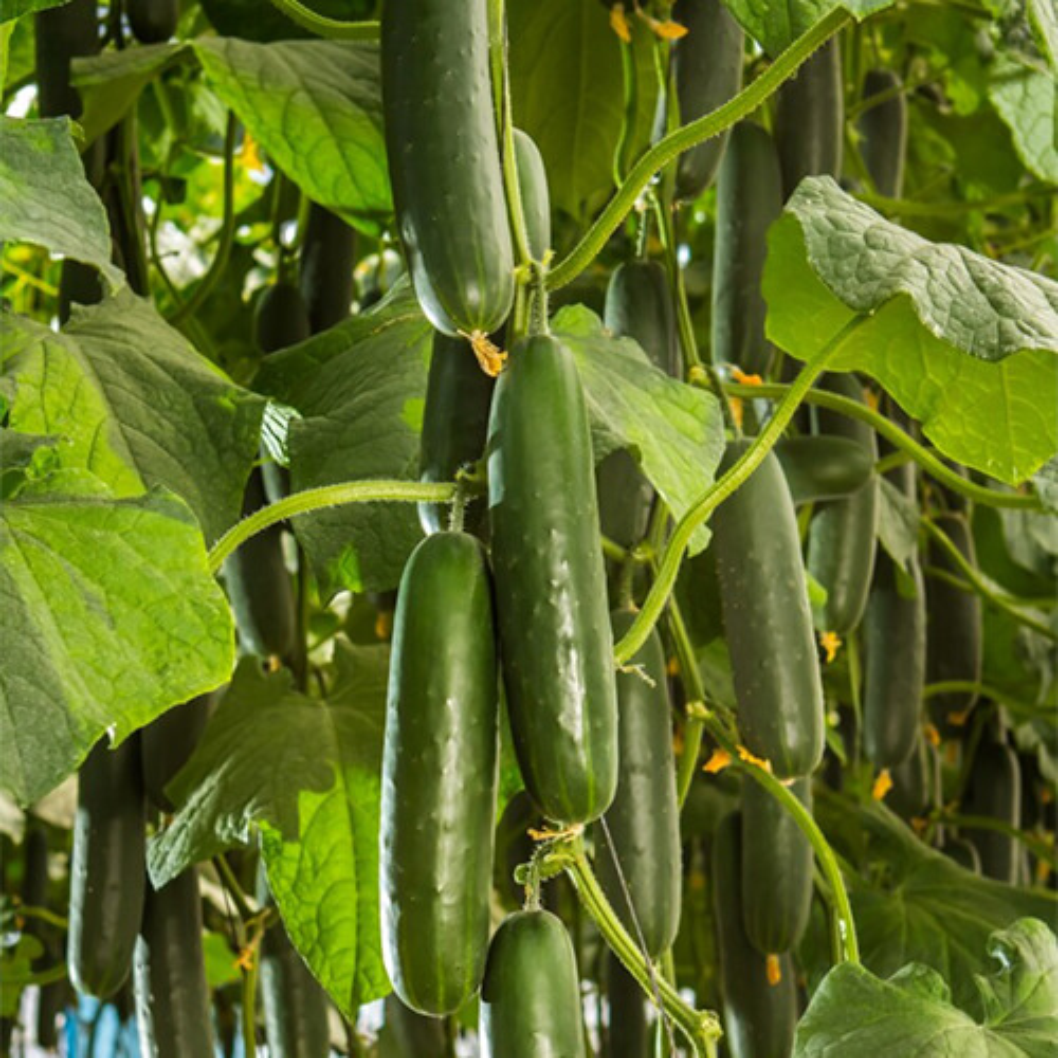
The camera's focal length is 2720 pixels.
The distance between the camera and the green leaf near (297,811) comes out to 45.2in.
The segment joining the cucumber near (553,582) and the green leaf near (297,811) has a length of 11.8in.
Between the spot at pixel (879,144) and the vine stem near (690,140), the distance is 20.9in.
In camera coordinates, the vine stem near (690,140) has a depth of 39.0in.
